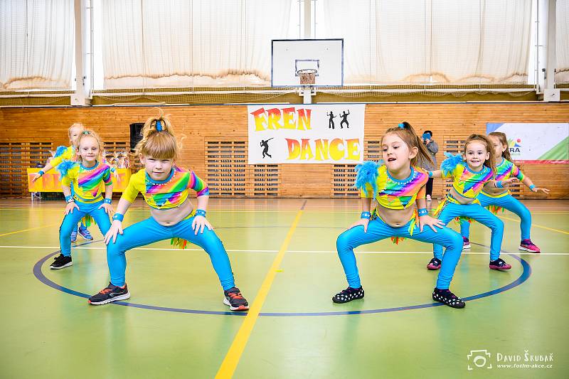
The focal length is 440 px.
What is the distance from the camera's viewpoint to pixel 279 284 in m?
4.11

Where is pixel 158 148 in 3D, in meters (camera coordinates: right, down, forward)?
(-0.93, -0.30, 3.26)

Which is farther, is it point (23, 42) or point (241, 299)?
point (23, 42)

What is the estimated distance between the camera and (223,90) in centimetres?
1521

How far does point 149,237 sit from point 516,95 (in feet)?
47.6

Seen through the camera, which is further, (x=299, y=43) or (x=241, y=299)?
(x=299, y=43)

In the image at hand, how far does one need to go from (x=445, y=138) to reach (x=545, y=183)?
342 cm

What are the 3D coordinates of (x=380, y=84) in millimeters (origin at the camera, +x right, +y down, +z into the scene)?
(3216, -3489, 14734)

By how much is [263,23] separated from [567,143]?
413 inches

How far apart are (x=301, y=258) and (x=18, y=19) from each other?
15891 mm

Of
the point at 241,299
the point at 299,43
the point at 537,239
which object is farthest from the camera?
the point at 299,43

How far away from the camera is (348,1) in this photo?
574 inches

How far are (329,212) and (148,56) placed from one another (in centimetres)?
904

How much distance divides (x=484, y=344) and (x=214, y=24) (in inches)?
564

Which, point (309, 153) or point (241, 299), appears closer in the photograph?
point (241, 299)

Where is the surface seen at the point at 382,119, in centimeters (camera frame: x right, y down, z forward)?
(318, -229, 1436)

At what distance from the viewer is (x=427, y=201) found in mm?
11891

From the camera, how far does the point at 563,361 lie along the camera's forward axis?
242 centimetres

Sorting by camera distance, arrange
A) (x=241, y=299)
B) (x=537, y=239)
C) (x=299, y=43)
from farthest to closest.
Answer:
(x=299, y=43)
(x=537, y=239)
(x=241, y=299)

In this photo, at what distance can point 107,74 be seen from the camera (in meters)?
15.5

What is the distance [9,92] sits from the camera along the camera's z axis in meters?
16.0

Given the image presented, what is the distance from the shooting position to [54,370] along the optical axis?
232 centimetres

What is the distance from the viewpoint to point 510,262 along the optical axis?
16.8ft
